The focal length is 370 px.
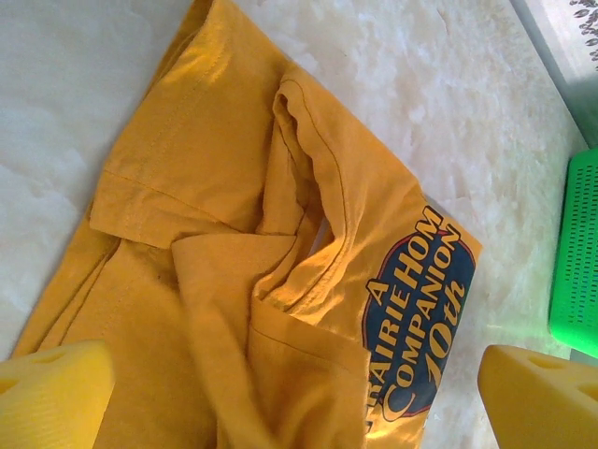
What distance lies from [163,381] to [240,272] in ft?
0.231

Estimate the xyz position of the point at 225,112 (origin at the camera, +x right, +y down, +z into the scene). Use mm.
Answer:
(-38, -65, 207)

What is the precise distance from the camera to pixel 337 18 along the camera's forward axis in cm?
26.9

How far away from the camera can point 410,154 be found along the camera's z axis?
33.2 centimetres

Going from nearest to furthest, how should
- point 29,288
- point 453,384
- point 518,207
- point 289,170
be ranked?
point 29,288 → point 289,170 → point 453,384 → point 518,207

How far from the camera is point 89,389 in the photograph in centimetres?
8.5

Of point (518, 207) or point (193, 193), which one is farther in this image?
point (518, 207)

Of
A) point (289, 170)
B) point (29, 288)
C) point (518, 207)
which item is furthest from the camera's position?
point (518, 207)

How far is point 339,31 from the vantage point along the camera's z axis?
0.886 ft

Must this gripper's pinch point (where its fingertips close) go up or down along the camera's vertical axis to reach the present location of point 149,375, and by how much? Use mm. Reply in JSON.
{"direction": "down", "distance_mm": 43}

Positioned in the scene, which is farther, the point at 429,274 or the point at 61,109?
the point at 429,274

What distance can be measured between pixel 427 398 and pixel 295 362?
0.586ft

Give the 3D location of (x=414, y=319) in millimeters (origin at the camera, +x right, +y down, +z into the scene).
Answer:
(99, 75, 299)

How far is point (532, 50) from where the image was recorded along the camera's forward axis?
0.484 meters

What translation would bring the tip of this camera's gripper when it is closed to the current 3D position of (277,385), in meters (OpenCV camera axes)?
(-0.009, 0.051, 0.103)

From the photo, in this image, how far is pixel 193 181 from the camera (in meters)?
0.199

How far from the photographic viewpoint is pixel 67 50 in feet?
0.550

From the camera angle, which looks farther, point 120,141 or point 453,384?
point 453,384

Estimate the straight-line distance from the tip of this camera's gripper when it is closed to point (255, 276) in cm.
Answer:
11.9

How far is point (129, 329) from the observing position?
7.29 inches

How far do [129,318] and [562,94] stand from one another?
0.706 meters

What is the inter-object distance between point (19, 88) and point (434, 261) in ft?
0.973

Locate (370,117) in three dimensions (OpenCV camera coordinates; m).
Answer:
(0.063, -0.089, 0.296)

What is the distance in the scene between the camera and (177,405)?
20.0 cm

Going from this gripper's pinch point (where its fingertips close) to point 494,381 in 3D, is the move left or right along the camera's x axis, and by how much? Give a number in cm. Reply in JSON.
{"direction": "right", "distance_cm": 4.8}

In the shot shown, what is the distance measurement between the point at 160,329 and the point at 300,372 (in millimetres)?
78

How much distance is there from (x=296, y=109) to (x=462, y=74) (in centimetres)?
25.5
